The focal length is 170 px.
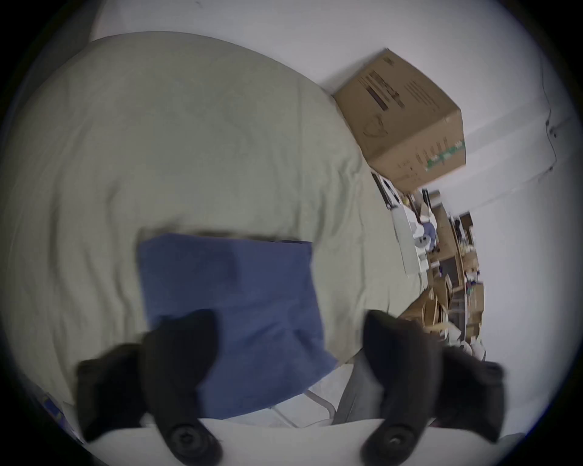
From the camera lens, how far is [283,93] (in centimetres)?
44.7

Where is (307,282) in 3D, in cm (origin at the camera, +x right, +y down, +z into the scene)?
(2.4, 7.5, 25.8)

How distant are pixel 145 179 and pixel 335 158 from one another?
1.559ft

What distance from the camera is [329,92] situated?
82.2 centimetres

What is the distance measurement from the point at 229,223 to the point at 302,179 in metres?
0.187

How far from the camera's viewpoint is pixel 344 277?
333 mm

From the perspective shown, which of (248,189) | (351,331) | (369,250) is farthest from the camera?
(369,250)

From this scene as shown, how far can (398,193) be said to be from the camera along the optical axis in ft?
2.852

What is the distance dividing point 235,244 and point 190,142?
0.182m

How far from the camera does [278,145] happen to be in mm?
334

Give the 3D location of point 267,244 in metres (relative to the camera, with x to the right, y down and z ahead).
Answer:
(-0.033, 0.014, 0.229)

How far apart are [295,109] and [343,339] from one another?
62.0 cm

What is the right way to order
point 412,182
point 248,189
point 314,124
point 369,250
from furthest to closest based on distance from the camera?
point 412,182, point 314,124, point 369,250, point 248,189

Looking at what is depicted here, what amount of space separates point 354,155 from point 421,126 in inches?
12.54

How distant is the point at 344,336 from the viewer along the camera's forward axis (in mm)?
285

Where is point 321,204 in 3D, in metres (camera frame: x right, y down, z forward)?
(0.062, -0.061, 0.355)

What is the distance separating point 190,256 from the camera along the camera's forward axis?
16.5cm

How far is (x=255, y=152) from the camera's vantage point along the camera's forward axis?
0.290 m

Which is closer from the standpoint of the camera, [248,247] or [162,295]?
[162,295]

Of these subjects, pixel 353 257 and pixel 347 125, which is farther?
pixel 347 125

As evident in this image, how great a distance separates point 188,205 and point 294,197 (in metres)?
0.185

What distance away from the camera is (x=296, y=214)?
30.2 centimetres

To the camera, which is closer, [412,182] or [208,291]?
[208,291]
